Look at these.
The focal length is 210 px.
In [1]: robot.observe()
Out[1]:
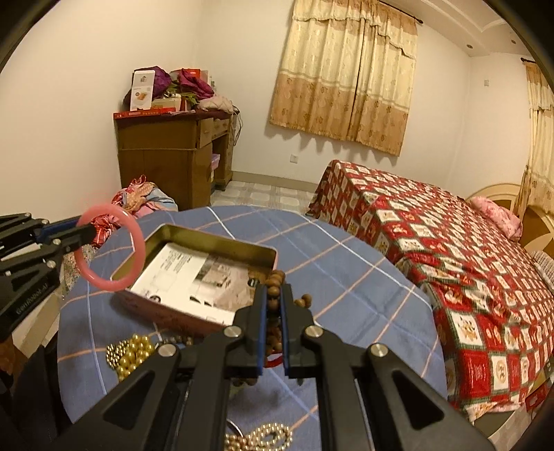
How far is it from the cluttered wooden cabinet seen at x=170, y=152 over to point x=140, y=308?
1.131 m
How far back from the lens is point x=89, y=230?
0.142 m
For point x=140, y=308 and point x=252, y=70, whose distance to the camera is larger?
point x=252, y=70
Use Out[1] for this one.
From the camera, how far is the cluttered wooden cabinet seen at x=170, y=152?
1.088 m
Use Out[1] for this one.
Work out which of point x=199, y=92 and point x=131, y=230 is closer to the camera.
point x=131, y=230
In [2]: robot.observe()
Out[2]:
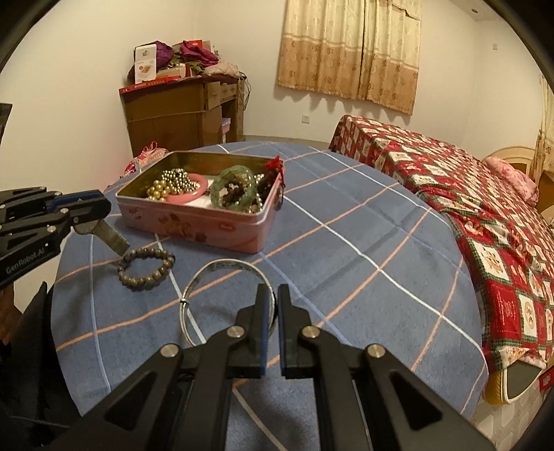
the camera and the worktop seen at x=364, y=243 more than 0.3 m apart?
no
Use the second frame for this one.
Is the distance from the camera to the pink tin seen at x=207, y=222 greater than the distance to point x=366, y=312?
yes
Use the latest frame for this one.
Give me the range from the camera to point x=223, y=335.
0.072 m
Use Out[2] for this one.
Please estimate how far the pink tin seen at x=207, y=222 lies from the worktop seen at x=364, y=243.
0.182 m
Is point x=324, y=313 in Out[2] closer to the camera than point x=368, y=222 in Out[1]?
yes
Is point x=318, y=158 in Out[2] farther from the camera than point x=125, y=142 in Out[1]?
no
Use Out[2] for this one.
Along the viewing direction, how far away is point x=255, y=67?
1.687 m
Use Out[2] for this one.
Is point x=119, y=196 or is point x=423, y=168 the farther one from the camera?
point x=423, y=168
